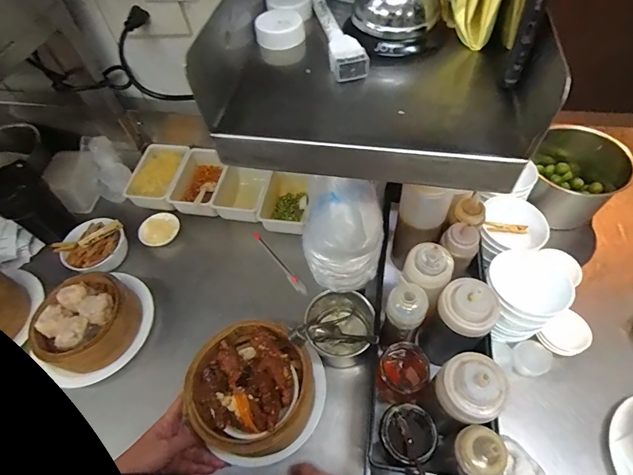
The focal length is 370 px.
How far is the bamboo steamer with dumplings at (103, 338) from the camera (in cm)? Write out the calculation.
Edge pixels: (30, 322), (141, 322)
Physical span ≈ 17.1 cm
Apparent span = 141 - 30 = 111 px
Depth = focal length · physical span / apparent span = 370 · 17.1 / 111 = 57.0 cm
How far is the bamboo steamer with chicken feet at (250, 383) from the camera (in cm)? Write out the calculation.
Edge pixels: (248, 320), (248, 456)
Physical span ≈ 18.4 cm
Apparent span = 456 - 320 = 136 px
Depth = focal length · physical span / apparent span = 370 · 18.4 / 136 = 50.1 cm
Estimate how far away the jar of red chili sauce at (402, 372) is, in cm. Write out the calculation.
Edge pixels: (402, 341), (402, 402)
Physical span ≈ 8.3 cm
Apparent span = 402 - 341 = 61 px
Depth = focal length · physical span / apparent span = 370 · 8.3 / 61 = 50.3 cm
